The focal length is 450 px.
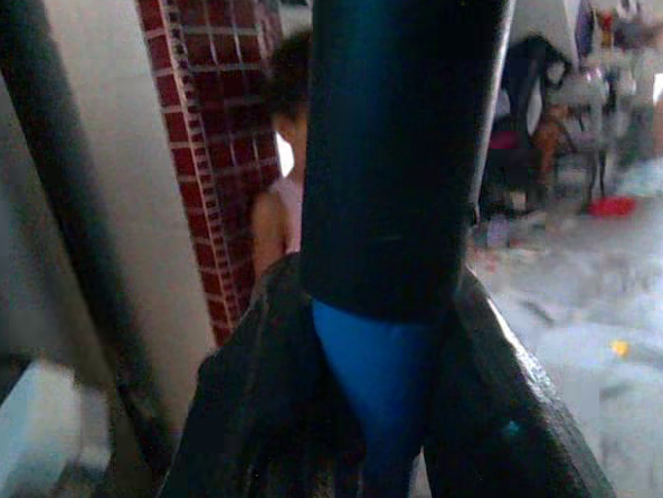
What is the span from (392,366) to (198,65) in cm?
73.8

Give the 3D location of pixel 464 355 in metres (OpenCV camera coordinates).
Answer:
(0.018, 0.015, 0.062)

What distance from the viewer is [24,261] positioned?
32.54 inches

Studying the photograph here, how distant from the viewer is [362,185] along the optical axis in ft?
0.185

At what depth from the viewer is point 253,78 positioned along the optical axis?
0.787 meters

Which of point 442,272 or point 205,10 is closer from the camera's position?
point 442,272

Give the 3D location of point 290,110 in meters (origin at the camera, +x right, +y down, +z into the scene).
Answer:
(-0.069, -0.232, 0.755)

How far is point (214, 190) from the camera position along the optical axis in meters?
0.742

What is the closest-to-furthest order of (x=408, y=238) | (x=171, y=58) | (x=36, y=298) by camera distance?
(x=408, y=238) → (x=171, y=58) → (x=36, y=298)

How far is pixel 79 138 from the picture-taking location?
84.2 cm

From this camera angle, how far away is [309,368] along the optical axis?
0.063 m

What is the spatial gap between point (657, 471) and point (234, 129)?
117.8 centimetres

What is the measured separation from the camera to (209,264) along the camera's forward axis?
77.3 cm

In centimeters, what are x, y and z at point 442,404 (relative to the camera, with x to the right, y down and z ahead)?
(1.6, 2.2, 6.4)

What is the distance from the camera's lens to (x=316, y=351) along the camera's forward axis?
0.065 metres

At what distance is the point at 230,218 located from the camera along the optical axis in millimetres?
770

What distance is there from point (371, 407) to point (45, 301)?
3.183 ft

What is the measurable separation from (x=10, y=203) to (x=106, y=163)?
17.6 cm

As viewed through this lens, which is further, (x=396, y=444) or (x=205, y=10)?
(x=205, y=10)

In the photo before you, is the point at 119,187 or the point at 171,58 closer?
the point at 171,58

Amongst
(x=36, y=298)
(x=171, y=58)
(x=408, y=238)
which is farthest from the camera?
(x=36, y=298)
